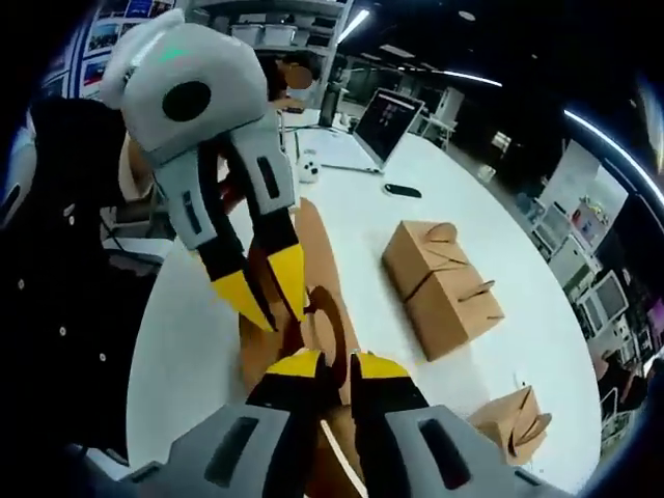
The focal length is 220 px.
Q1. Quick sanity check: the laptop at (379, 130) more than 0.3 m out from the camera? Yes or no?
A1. Yes

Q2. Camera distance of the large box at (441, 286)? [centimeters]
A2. 24.0 cm

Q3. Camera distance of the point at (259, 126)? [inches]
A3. 4.3 in

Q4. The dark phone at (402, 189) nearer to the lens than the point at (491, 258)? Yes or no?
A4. No

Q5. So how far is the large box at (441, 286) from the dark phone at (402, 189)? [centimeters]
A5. 39.8 cm

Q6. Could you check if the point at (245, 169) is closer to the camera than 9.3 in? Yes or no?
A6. Yes

